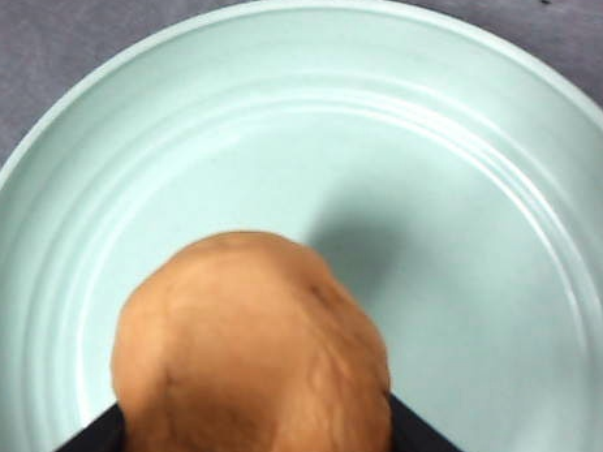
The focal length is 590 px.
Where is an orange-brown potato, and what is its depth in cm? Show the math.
Position in the image: (253, 378)
Edge pixels: (123, 410), (389, 408)
Size in the image = sqrt((389 - 123)**2 + (410 - 408)**2) = 266 px
True size ~ 4.8 cm
Depth = focal length * true size / size in the image = 590 * 4.8 / 266 = 10.6 cm
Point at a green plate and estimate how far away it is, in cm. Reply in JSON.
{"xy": [379, 133], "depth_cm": 16.8}
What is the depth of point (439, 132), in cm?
16.3
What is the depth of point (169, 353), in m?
0.104
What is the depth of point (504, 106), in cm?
15.4
